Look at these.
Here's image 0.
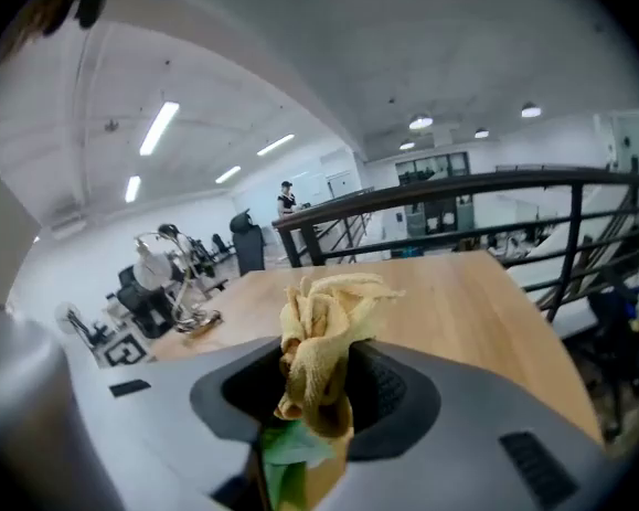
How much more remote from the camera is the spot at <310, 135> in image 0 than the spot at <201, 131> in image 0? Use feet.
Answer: 4.4 feet
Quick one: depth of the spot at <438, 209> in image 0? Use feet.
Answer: 20.3 feet
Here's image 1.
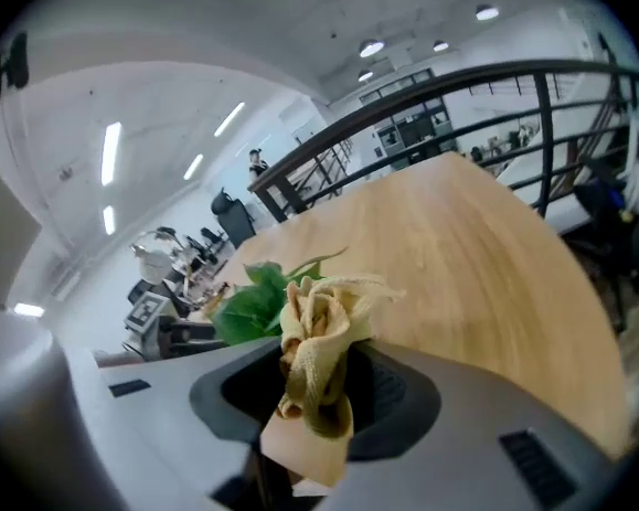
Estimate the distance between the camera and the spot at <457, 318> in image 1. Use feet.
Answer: 0.5 feet
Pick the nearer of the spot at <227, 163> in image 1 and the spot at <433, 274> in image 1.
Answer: The spot at <433, 274> in image 1
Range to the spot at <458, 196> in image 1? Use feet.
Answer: 1.0 feet
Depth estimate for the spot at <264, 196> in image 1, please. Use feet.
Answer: 2.8 feet
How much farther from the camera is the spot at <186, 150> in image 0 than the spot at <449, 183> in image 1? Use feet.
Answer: 9.6 feet
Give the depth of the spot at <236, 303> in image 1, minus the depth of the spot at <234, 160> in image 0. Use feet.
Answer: -15.7 feet
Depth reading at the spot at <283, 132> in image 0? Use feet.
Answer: 13.9 feet
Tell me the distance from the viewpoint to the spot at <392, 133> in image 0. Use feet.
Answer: 16.3 feet
